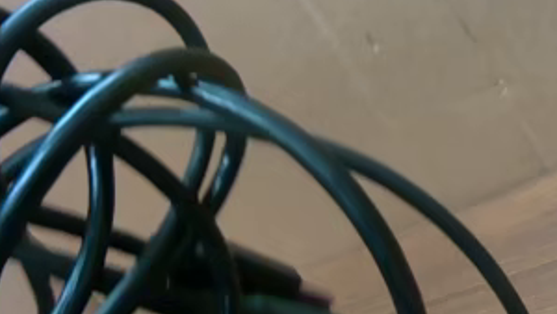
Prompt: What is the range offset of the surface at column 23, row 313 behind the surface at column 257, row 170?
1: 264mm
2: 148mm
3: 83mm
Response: 1

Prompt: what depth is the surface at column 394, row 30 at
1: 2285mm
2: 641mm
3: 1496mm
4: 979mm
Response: 2

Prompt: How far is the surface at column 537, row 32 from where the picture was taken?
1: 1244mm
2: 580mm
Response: 2

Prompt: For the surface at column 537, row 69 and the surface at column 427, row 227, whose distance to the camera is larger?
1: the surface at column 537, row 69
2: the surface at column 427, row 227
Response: 2

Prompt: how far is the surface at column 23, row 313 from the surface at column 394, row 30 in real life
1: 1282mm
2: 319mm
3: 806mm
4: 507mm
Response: 3

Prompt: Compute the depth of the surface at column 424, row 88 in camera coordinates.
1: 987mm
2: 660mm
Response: 2

